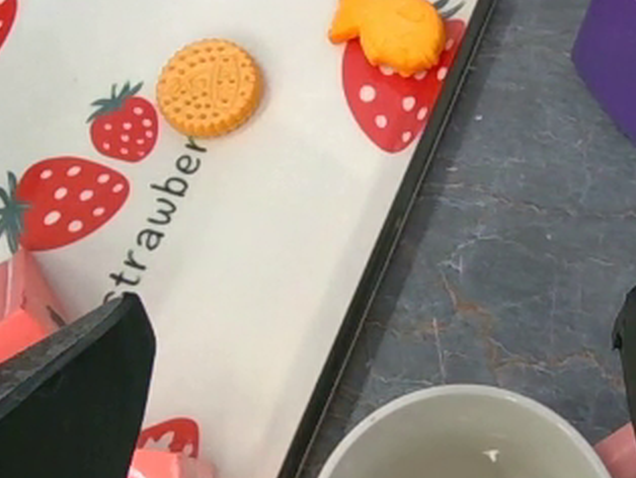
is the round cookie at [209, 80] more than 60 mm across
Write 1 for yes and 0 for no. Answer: 0
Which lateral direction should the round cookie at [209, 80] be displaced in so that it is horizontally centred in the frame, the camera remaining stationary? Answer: right
